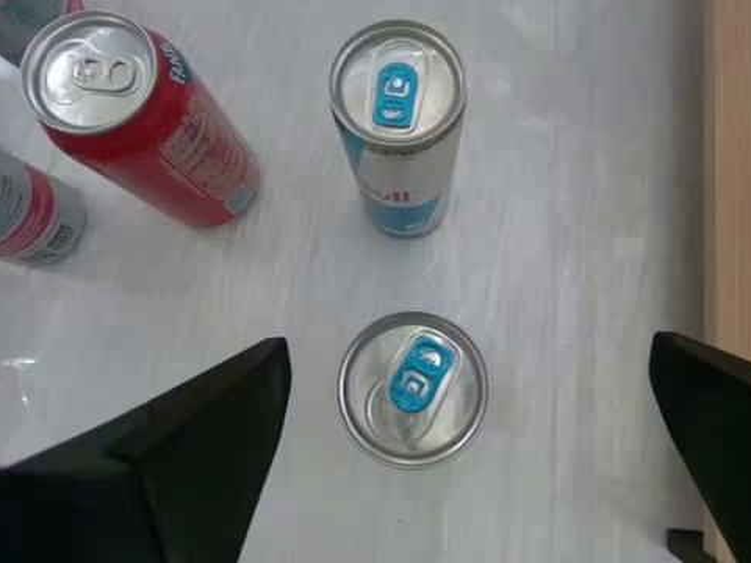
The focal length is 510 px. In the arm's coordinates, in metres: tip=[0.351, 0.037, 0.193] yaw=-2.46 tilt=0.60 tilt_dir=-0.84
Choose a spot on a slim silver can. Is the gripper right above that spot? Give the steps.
Slim silver can: at (410, 388)
Where the gripper would land: (459, 383)
Error right in the picture ~ -0.016 m
Error up in the picture ~ -0.002 m
Picture right, in the arm's axes = (cos(yaw), sin(yaw)) = (cos(-2.46), sin(-2.46)) = (-0.777, -0.630)
Picture up, in the arm's axes = (-sin(yaw), cos(yaw)) = (0.630, -0.777)
Move = error right * picture right + error up * picture up = -0.016 * (-0.777, -0.630) + (-0.002) * (0.630, -0.777) = (0.011, 0.012) m
New position = tip + move = (0.351, 0.037) + (0.011, 0.012) = (0.362, 0.049) m
Distance to move = sqrt(0.011**2 + 0.012**2) = 0.016 m
Lined up (within 0.02 m)? 0.016 < 0.02, so yes
